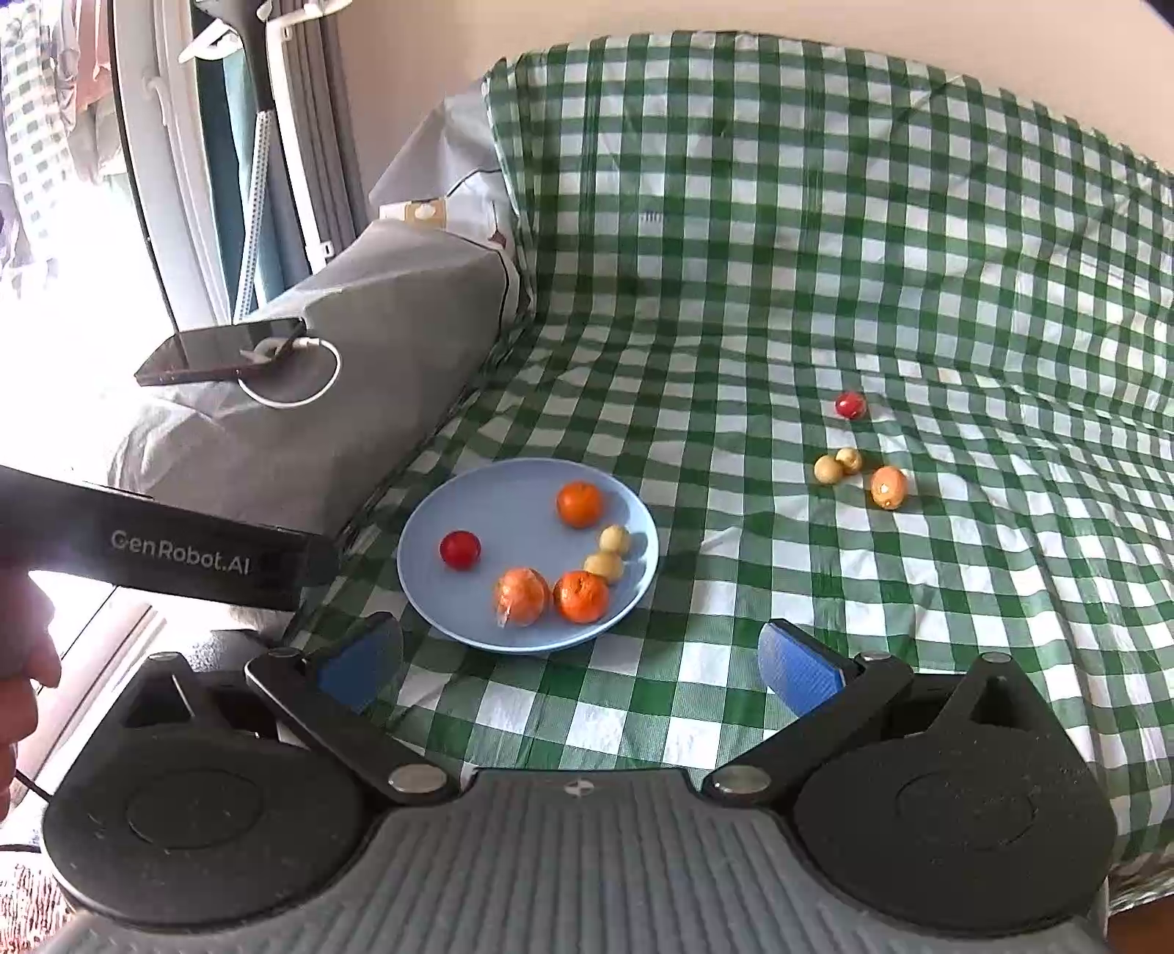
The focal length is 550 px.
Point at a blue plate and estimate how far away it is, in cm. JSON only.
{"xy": [434, 588], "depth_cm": 38.9}
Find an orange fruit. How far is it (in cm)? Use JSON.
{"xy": [888, 488], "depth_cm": 44.4}
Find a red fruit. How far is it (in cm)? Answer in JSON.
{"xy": [851, 403], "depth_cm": 54.4}
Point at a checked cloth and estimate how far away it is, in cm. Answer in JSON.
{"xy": [843, 293], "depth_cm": 63.6}
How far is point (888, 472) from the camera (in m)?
0.450
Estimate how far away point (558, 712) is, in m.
0.331
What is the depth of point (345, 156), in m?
0.887
